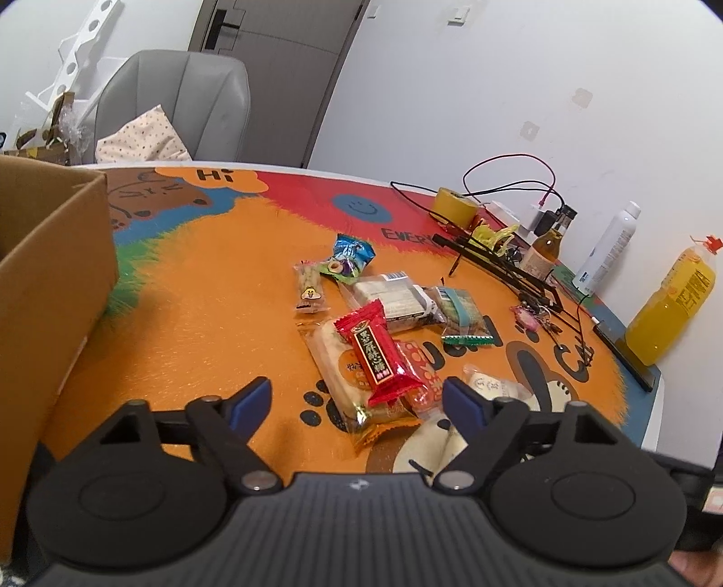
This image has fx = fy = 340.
Question: Looking at this photo, would you say the surface at column 413, row 14 is nearer to the camera than the surface at column 238, row 95? Return a boolean.
Answer: False

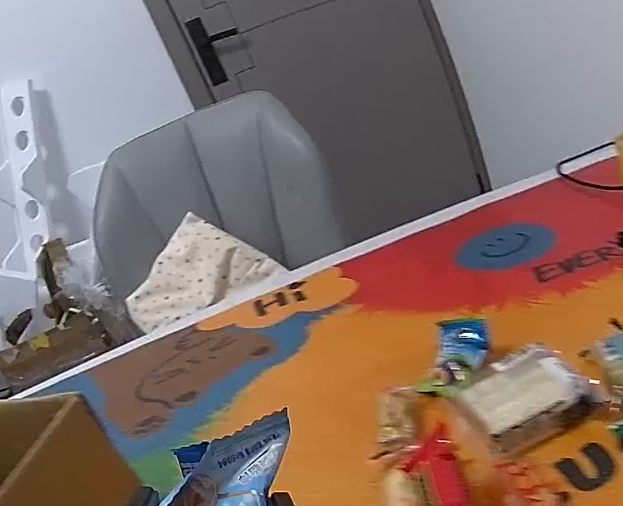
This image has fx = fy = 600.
Question: Looking at this photo, would you say the surface at column 569, row 93 is nearer to the camera than the surface at column 420, row 6? Return a boolean.
Answer: True

